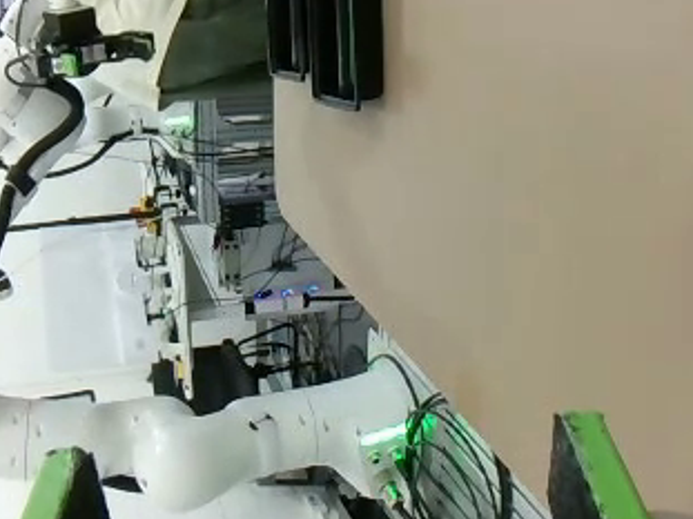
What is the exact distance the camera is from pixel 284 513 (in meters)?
3.606

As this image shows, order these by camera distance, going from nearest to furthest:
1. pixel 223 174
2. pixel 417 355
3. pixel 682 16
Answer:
pixel 682 16, pixel 417 355, pixel 223 174

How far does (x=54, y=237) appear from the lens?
2683mm

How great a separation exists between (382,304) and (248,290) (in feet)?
8.306

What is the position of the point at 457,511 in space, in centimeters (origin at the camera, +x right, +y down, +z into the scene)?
(14.6, 33.3, 103.0)

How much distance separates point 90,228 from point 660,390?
254.0 cm

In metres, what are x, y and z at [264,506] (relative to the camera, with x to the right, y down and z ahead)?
(-0.382, 1.142, 3.621)

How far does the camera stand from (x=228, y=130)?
265.2 cm

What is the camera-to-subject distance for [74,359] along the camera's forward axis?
8.760ft

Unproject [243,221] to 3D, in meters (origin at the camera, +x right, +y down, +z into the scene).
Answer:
(-0.356, -0.131, 2.803)

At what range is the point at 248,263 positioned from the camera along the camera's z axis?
11.015 ft

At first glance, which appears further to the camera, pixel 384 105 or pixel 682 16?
pixel 384 105

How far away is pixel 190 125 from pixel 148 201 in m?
0.463

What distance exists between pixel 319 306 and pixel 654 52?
2898 mm

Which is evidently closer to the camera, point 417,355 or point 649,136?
point 649,136

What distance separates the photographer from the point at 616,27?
0.420 meters

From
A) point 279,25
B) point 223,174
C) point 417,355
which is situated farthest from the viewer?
point 223,174

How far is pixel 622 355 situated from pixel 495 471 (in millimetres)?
505

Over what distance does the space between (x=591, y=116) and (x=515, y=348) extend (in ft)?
0.627

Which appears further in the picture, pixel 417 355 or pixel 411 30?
pixel 417 355

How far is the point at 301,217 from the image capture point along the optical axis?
1036 mm

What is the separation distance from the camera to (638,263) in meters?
0.432

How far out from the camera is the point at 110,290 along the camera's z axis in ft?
8.930
